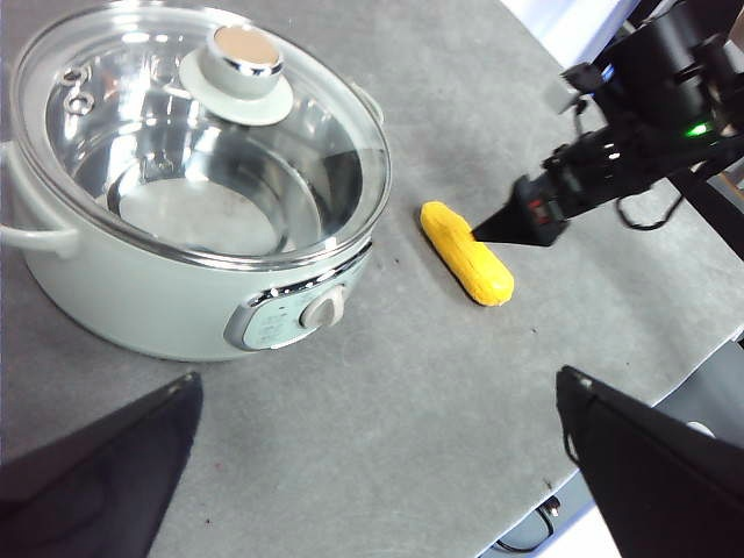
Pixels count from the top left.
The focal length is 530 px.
[INFO] nearer to lens (the knob seen at (323, 310) / the pot): knob
[INFO] d(the knob seen at (323, 310), the lid seen at (238, 173)) (mm): 172
[INFO] the knob seen at (323, 310) width (real) (mm): 33
[INFO] the lid longest visible dimension (mm): 233
